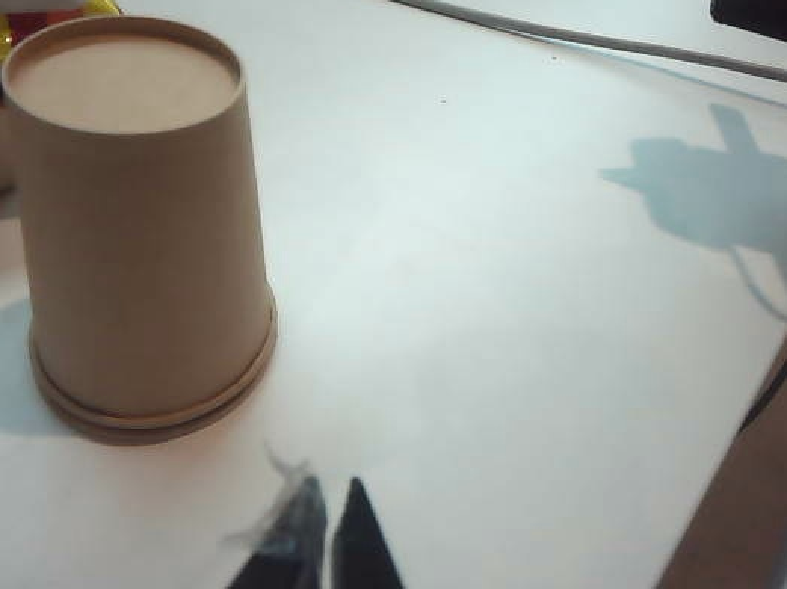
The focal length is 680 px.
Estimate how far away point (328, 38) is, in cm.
39.3
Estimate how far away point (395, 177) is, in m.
0.309
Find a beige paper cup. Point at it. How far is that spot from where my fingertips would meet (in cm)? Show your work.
Where the fingertips would meet: at (330, 503), depth ~ 9.5 cm
Beige paper cup: at (151, 333), depth ~ 17.8 cm
Ahead = object depth - fingertip depth = 17.8 - 9.5 = 8.3 cm
Right of the fingertips ~ -5.5 cm
Down from the fingertips ~ -1.1 cm
Straight-line distance = sqrt(ahead**2 + right**2 + down**2) = sqrt(8.3**2 + (-5.5)**2 + (-1.1)**2) = 10.0 cm
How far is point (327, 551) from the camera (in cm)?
18.5
